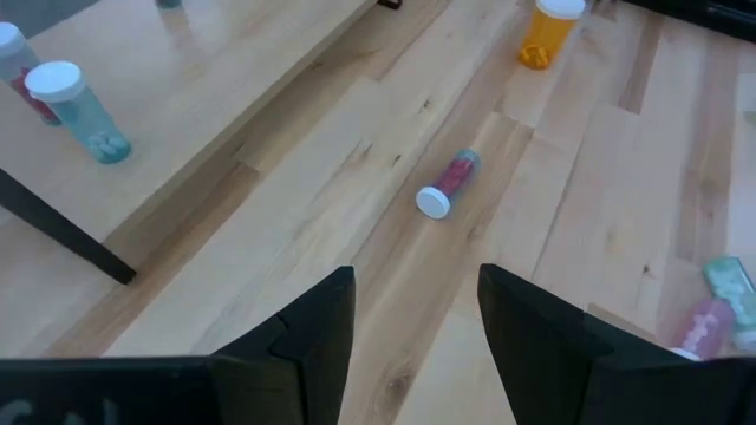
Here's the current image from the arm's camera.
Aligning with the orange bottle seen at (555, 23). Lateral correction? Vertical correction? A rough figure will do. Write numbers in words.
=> Right sixteen centimetres and up eleven centimetres
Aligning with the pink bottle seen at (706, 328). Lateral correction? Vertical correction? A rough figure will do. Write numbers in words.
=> Right twenty-two centimetres and down eleven centimetres
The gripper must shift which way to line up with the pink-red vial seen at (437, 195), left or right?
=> Right
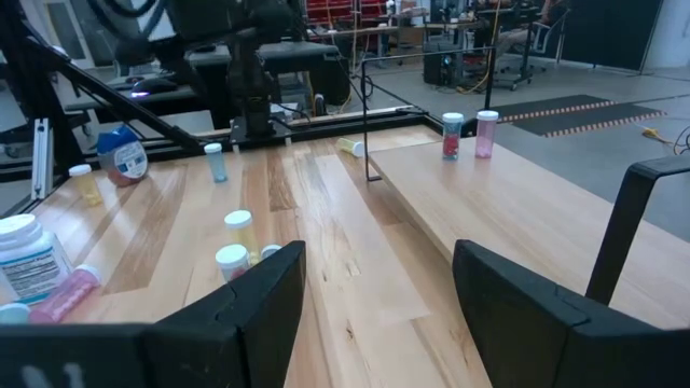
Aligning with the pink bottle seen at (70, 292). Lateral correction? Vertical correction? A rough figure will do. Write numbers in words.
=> Left twenty-nine centimetres and down sixteen centimetres
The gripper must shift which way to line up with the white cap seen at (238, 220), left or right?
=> Left
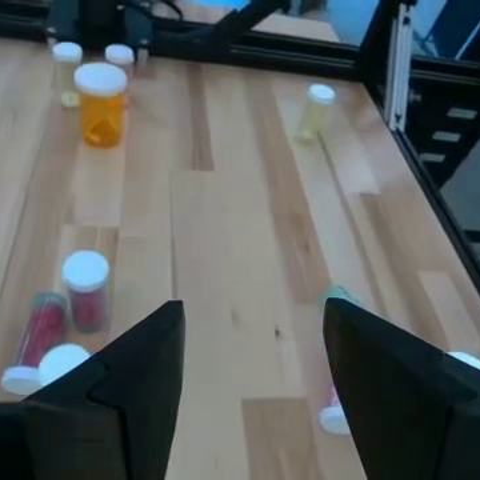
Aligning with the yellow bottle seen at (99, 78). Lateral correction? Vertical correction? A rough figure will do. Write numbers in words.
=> Left eleven centimetres and up six centimetres
